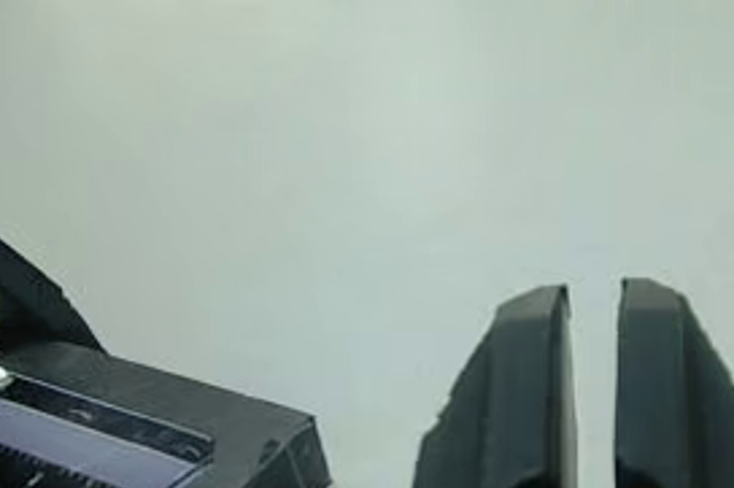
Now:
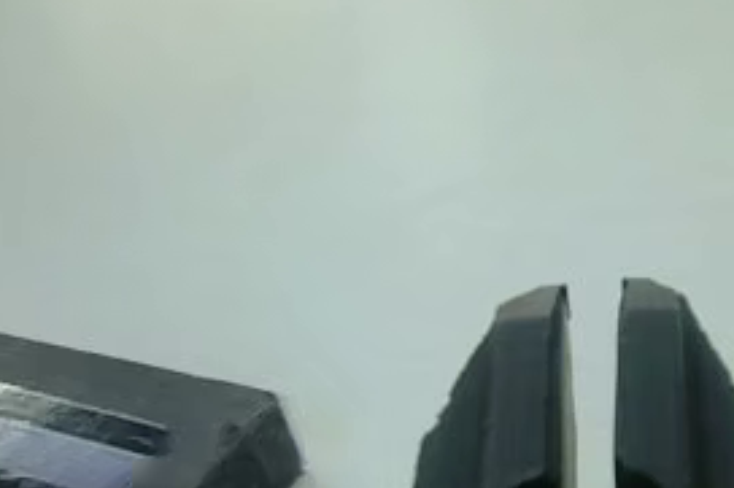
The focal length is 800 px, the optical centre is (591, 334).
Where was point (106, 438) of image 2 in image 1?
[156, 444]
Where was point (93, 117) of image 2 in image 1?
[112, 140]
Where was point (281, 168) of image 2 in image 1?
[297, 194]
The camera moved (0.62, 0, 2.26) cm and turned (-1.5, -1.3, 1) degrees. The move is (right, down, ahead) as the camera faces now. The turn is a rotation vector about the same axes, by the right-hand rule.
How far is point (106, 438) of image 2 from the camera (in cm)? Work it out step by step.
Same point in image 1: (156, 444)
Lens distortion: small
With the camera's turn undone = (156, 444) rotated by (1.5, 1.3, -1) degrees = (182, 429)
Shift in x = 182 − 106 = 76 px
Pixels from centre = 182 − 591 = -409 px
Depth = (focal length × move right − pixels from centre × move ahead) ÷ shift = (800 × 0.62 − (-409) × 2.26) ÷ 76 = (496 − (-924.34)) ÷ 76 = 1420.34 ÷ 76 = 18.7 cm
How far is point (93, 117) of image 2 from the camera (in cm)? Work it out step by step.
Same point in image 1: (112, 140)
Lens distortion: small
With the camera's turn undone = (112, 140) rotated by (1.5, 1.3, -1) degrees = (130, 129)
Shift in x = 130 − 93 = 37 px
Pixels from centre = 130 − 591 = -461 px
Depth = (focal length × move right − pixels from centre × move ahead) ÷ shift = (800 × 0.62 − (-461) × 2.26) ÷ 37 = (496 − (-1041.86)) ÷ 37 = 1537.86 ÷ 37 = 41.6 cm
